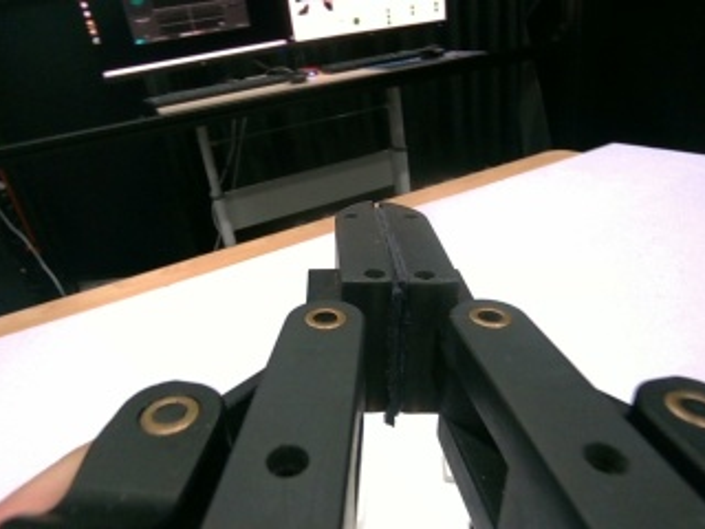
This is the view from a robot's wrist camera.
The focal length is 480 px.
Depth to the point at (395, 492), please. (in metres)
~0.209 metres
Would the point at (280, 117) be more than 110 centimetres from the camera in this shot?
yes
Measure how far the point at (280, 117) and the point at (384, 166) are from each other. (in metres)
~0.517 metres
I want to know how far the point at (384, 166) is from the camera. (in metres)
~2.201 metres
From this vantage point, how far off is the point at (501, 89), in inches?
~100.9 inches
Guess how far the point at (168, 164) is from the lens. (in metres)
~1.930 metres
